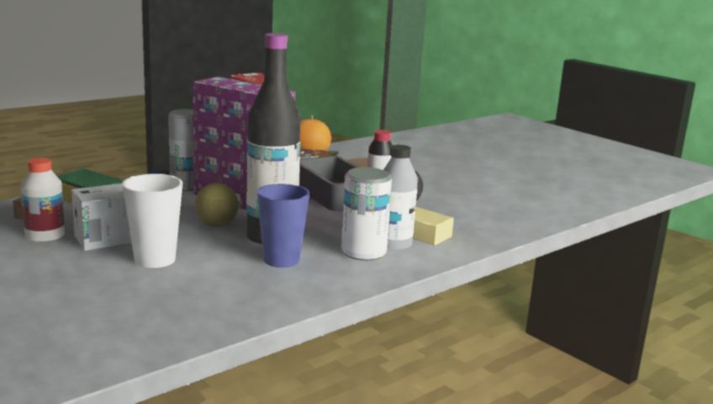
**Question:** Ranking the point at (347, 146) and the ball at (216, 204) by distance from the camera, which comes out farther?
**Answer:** point at (347, 146)

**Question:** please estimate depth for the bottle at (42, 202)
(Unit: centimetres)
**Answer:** 113.4

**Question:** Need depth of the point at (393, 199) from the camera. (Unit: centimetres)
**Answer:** 117.3

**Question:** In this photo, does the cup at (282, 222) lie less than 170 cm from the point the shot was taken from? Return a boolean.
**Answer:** true

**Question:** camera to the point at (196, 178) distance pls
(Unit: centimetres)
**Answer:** 136.0

